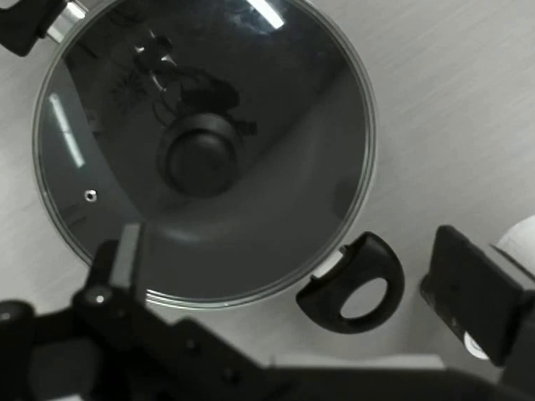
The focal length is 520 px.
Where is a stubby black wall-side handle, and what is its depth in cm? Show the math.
Position in the image: (363, 261)
Edge pixels: (320, 325), (396, 253)
Apparent size = √((396 - 320)² + (325 - 253)²) = 105 px
Physical size ≈ 8.2 cm
Distance from the camera = focal length · physical size / apparent size = 520 · 8.2 / 105 = 40.6 cm
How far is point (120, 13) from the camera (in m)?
0.36
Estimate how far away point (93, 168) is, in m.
0.41
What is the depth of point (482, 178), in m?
0.48
